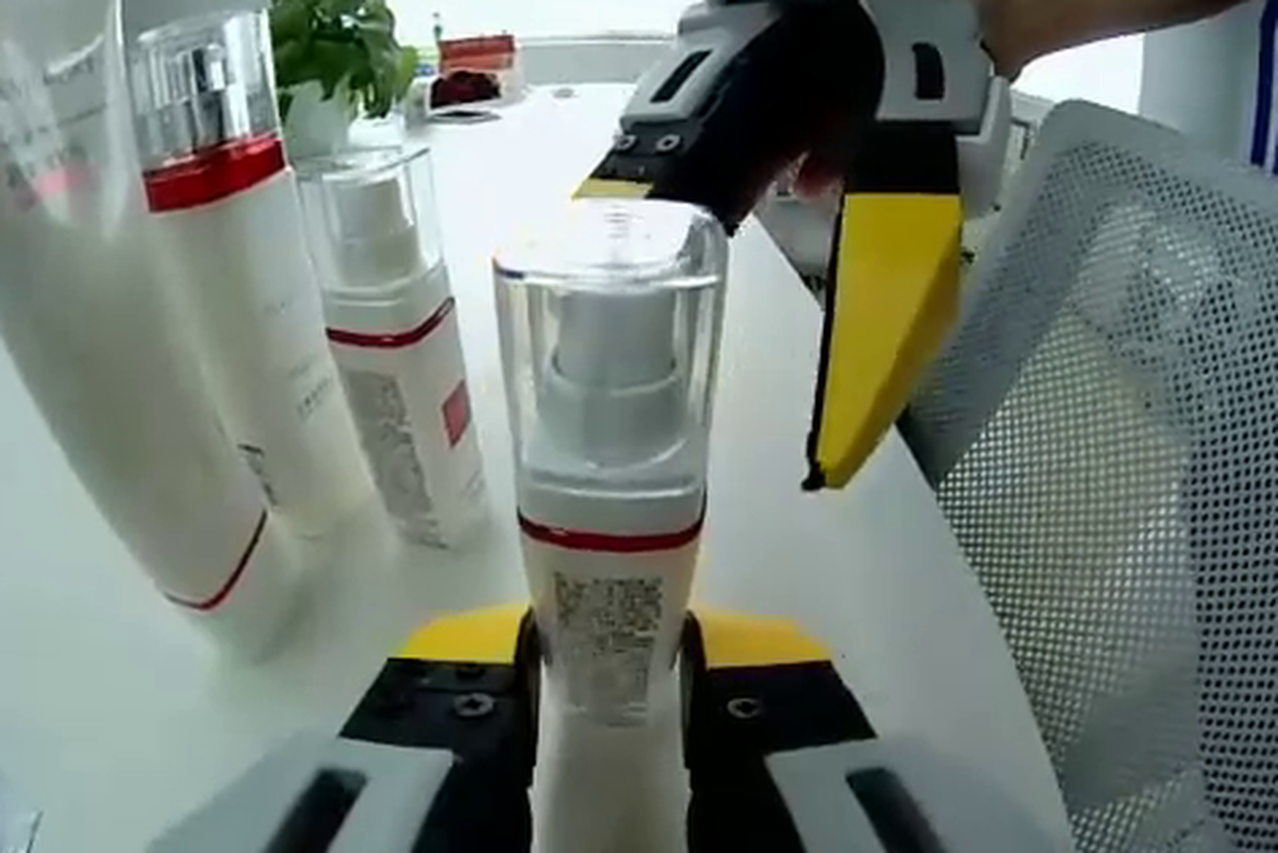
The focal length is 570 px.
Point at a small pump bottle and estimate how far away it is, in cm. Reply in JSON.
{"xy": [615, 293], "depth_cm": 5.9}
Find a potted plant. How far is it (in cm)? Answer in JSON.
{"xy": [345, 69], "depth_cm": 73.3}
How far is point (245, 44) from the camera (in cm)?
11.7
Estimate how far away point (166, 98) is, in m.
0.10
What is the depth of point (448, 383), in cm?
14.5
